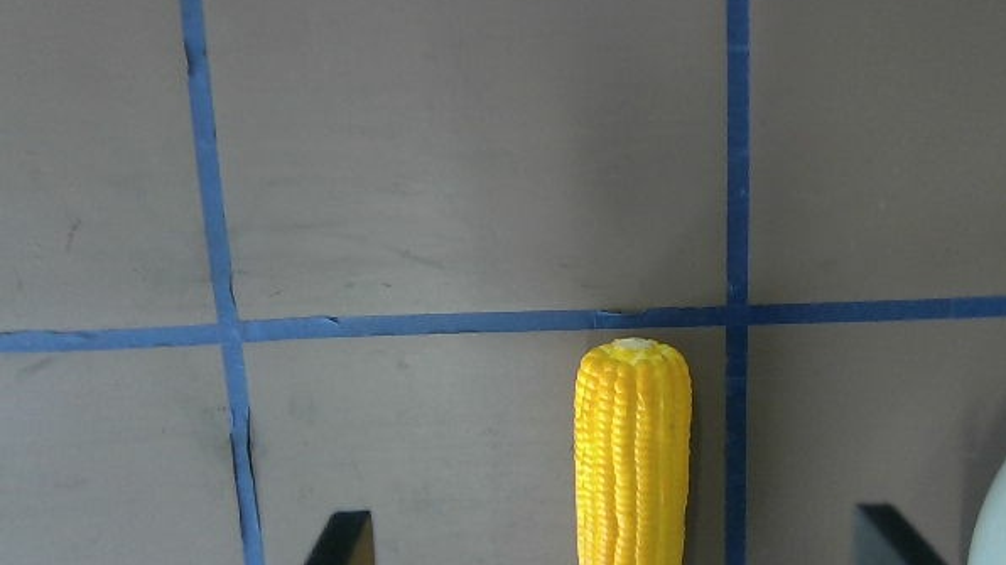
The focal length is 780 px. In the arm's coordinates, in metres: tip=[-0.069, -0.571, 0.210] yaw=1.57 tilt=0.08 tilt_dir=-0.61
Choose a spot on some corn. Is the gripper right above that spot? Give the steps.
Corn: pixel (632, 392)
Where the gripper would land: (591, 296)
Offset right in the picture ≈ 0.016 m
Offset up in the picture ≈ -0.031 m
Picture right, in the arm's axes = (cos(yaw), sin(yaw)) = (cos(1.57), sin(1.57)) = (0.001, 1.000)
Picture up, in the arm's axes = (-sin(yaw), cos(yaw)) = (-1.000, 0.001)
Move = offset right * picture right + offset up * picture up = 0.016 * (0.001, 1.000) + (-0.031) * (-1.000, 0.001) = (0.031, 0.016) m
New position = tip + move = (-0.069, -0.571) + (0.031, 0.016) = (-0.038, -0.555) m
Length of the move = sqrt(0.031^2 + 0.016^2) = 0.035 m
Lined up (within 0.02 m)? 0.035 >= 0.02, so no
